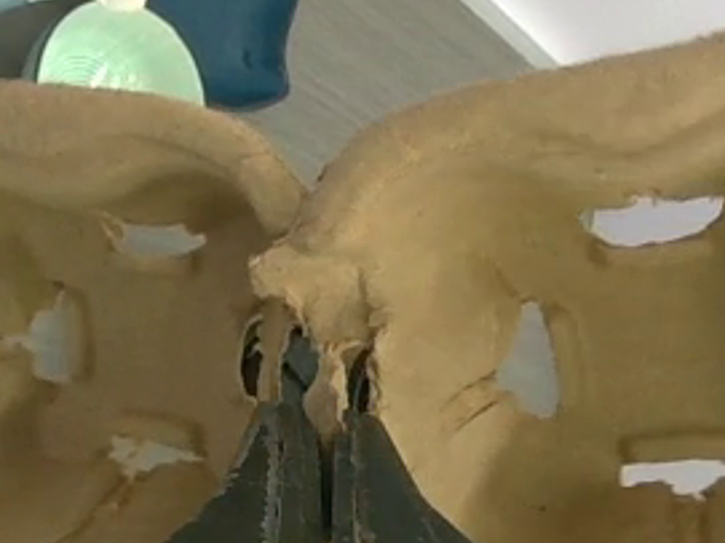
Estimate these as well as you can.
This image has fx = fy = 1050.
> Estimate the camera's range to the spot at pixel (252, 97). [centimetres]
About 67.0 centimetres from the camera.
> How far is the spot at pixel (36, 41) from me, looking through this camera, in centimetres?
About 52.6 centimetres from the camera.
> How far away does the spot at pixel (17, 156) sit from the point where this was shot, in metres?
0.164 metres from the camera.
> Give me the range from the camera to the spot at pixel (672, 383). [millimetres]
Around 192 millimetres.
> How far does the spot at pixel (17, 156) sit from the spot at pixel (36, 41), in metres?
Around 0.391 metres, point to point.
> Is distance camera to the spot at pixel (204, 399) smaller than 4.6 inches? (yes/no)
no
